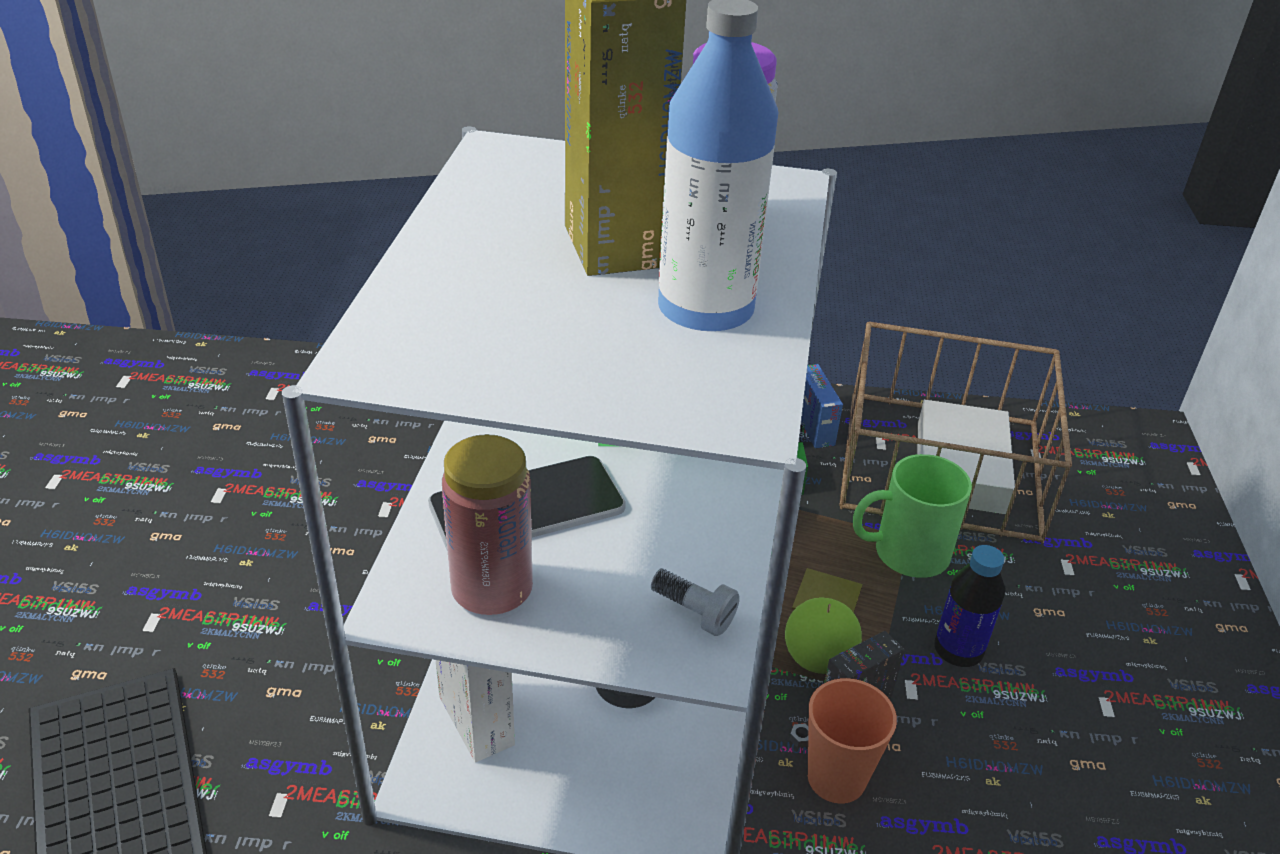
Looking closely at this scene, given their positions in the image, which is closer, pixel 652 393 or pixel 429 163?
pixel 652 393

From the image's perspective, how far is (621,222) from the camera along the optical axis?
0.840 metres

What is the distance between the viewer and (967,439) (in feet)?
4.661

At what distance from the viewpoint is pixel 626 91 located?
779 mm

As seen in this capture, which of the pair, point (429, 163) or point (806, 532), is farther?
point (429, 163)

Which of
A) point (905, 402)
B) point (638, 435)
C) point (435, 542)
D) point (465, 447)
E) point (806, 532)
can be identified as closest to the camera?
point (638, 435)

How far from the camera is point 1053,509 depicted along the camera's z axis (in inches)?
51.68

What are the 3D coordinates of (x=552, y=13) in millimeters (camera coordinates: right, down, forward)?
(-250, -1182, 3393)

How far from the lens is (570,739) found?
1.107m

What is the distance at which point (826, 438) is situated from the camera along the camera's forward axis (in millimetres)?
1453

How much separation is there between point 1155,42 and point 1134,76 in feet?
0.396

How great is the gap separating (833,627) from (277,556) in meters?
0.596

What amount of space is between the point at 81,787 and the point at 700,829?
21.31 inches

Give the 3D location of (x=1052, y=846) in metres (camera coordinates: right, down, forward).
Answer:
(0.364, 0.370, 1.047)

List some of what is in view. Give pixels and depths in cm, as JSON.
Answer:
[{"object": "cup", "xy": [848, 724], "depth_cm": 108.7}, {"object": "bottle", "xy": [971, 608], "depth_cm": 114.9}]

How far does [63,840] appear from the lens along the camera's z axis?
0.996 m

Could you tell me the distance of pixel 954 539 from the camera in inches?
50.33

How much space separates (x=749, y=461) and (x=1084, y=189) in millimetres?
3380
